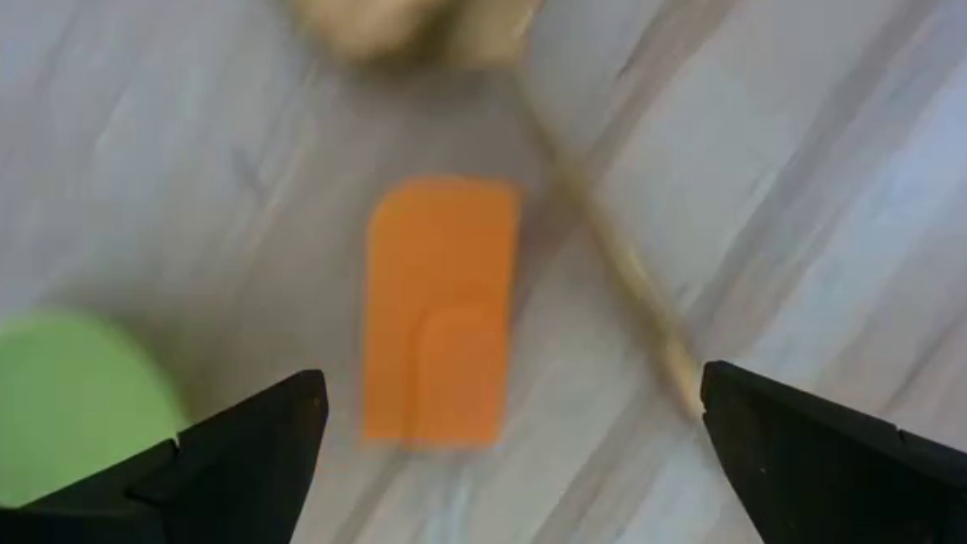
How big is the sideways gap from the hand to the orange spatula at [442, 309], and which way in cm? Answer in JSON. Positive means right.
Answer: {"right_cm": -1.4}
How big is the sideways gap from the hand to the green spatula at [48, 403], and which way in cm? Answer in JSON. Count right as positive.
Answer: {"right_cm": -8.9}
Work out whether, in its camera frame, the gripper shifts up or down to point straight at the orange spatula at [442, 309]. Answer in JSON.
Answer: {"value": "up"}
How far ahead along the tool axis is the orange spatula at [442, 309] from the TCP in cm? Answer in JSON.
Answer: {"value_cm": 1.2}
